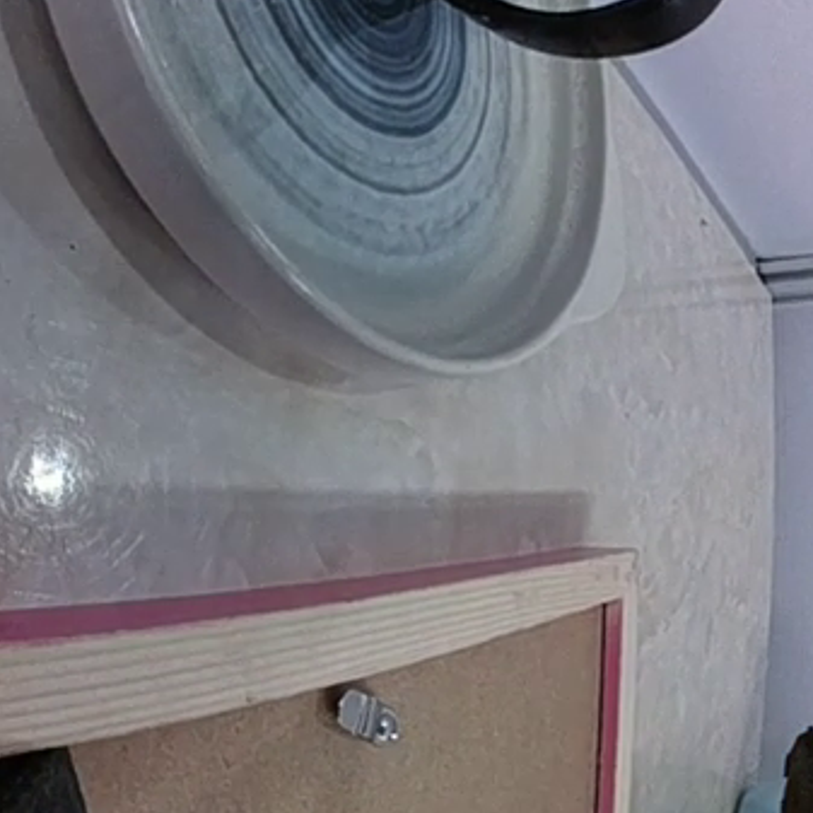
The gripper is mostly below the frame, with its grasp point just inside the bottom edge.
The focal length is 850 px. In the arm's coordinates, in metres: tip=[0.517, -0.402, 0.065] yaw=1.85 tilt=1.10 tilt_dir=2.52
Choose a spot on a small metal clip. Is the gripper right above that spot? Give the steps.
Small metal clip: pixel (358, 712)
Going straight down, the gripper lands at: (187, 743)
Offset right in the image ≈ 0.039 m
Offset up in the image ≈ -0.003 m
Image right, in the arm's axes = (cos(yaw), sin(yaw)) = (cos(1.85), sin(1.85)) = (-0.276, 0.961)
Image up, in the arm's axes = (-sin(yaw), cos(yaw)) = (-0.961, -0.276)
Move = offset right × image right + offset up × image up = 0.039 × (-0.276, 0.961) + (-0.003) × (-0.961, -0.276) = (-0.008, 0.038) m
Goal = tip + move = (0.517, -0.402) + (-0.008, 0.038) = (0.509, -0.364) m
Distance to move = √((-0.008)² + 0.038²) = 0.039 m
Lined up (within 0.02 m)? 0.039 ≥ 0.02, so no
